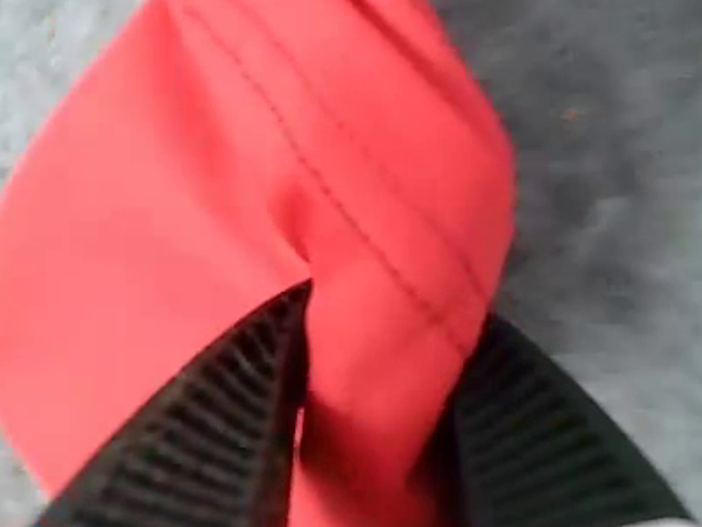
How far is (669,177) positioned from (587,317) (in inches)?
1.28

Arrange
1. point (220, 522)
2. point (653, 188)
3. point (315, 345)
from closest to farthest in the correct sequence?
point (220, 522), point (315, 345), point (653, 188)

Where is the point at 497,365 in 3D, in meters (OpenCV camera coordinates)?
(0.020, 0.014, 0.111)

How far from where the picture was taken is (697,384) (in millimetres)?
154

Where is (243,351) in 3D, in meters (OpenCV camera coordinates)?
(-0.015, 0.012, 0.115)

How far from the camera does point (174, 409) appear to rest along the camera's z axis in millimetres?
103

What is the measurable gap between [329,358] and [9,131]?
5.10 inches

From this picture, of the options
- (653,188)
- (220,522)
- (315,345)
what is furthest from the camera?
(653,188)

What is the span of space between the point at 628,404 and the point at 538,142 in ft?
0.18

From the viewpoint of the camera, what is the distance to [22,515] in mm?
244

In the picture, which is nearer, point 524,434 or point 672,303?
point 524,434

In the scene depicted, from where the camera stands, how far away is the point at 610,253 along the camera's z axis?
155 millimetres

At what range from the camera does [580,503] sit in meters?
0.09

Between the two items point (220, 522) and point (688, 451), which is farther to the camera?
point (688, 451)

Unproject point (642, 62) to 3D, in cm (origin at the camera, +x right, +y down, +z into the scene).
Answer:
(5.4, -3.7, 14.4)

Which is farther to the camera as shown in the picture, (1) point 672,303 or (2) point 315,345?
(1) point 672,303

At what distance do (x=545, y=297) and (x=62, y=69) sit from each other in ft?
0.41

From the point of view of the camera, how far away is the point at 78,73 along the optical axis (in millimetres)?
194

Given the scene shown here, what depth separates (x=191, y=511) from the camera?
0.09 metres

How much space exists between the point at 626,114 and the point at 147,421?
0.330 ft

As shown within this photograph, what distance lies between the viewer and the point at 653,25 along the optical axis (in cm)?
14.1

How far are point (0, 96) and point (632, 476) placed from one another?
0.18 m

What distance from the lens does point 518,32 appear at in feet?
0.50
